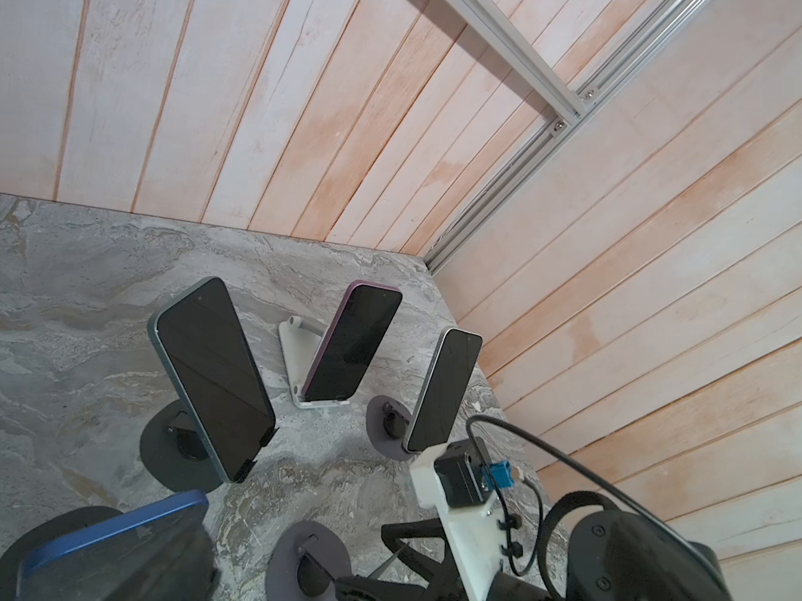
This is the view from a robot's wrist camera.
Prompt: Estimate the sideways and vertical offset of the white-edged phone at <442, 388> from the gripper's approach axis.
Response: 4.4 centimetres right, then 19.9 centimetres down

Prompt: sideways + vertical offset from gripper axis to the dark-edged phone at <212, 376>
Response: 14.4 centimetres left, then 8.8 centimetres down

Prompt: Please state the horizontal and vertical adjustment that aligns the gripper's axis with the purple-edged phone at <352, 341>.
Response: 5.6 centimetres left, then 13.4 centimetres down

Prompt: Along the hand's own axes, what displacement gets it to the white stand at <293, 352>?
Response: 13.4 centimetres left, then 17.0 centimetres down, then 35.2 centimetres forward

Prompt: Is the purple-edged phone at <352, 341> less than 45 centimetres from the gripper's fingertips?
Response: yes

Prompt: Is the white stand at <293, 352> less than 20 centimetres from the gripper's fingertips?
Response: no

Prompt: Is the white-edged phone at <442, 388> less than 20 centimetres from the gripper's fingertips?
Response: no

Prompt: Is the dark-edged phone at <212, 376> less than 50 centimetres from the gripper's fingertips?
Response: yes

